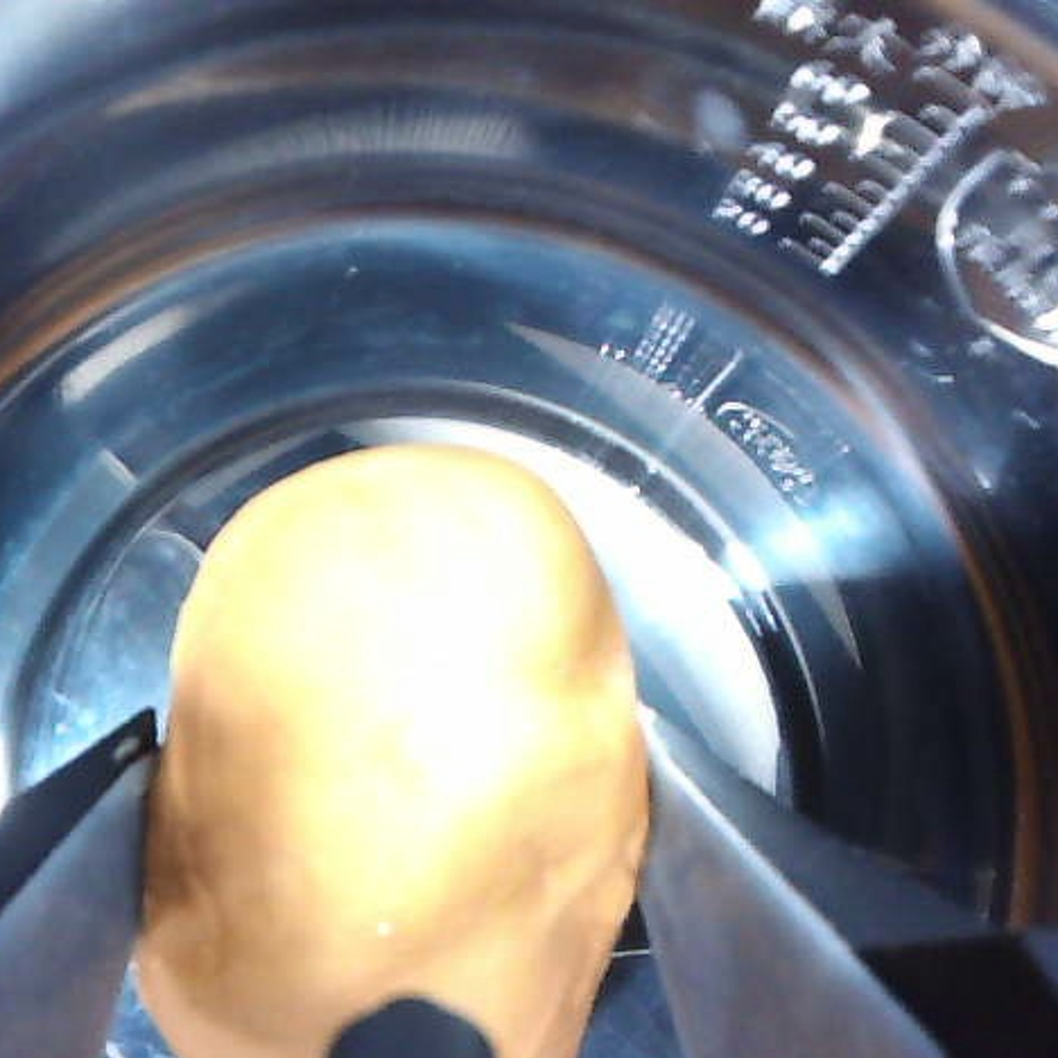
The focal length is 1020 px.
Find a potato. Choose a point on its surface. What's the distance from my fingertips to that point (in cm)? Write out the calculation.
Where the fingertips would meet: at (394, 736), depth ≈ 13.4 cm
Potato: at (396, 747), depth ≈ 9.5 cm
Ahead = object depth − fingertip depth = 9.5 − 13.4 = -3.9 cm
Right of the fingertips ≈ 0.0 cm
Down from the fingertips ≈ -0.7 cm
Distance = √(ahead² + right² + down²) = √((-3.9)² + 0.0² + (-0.7)²) = 4.0 cm
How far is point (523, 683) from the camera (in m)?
0.100
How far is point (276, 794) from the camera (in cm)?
9.6
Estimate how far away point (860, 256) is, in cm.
11.6
